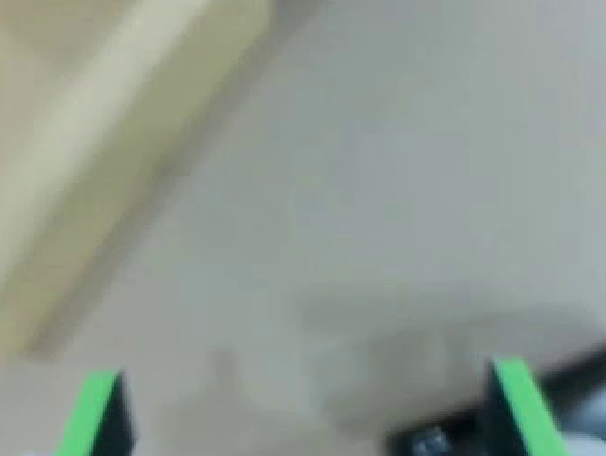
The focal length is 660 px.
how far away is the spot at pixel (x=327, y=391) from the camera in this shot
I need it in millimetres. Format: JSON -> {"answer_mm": 266}
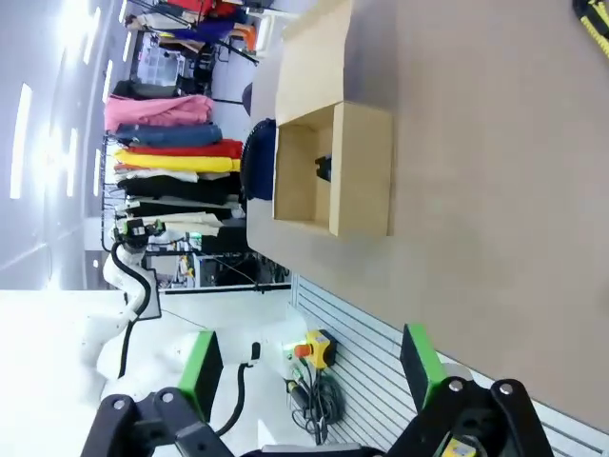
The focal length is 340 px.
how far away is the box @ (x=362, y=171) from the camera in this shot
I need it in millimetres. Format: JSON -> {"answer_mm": 448}
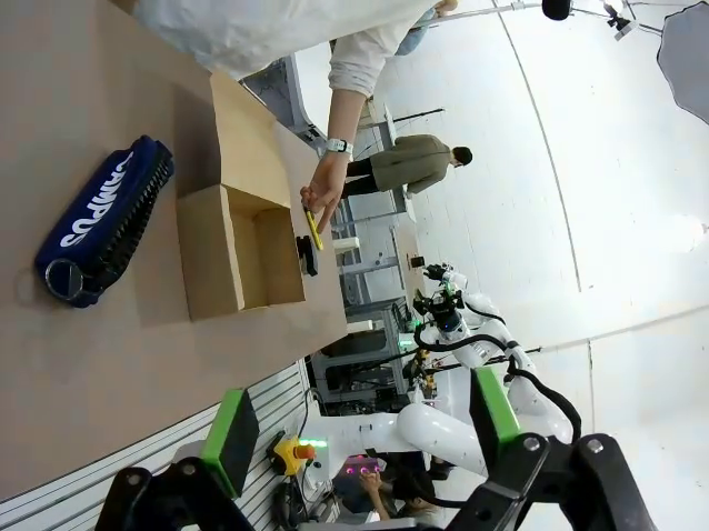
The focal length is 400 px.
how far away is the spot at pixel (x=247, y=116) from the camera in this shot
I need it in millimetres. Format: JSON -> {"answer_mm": 654}
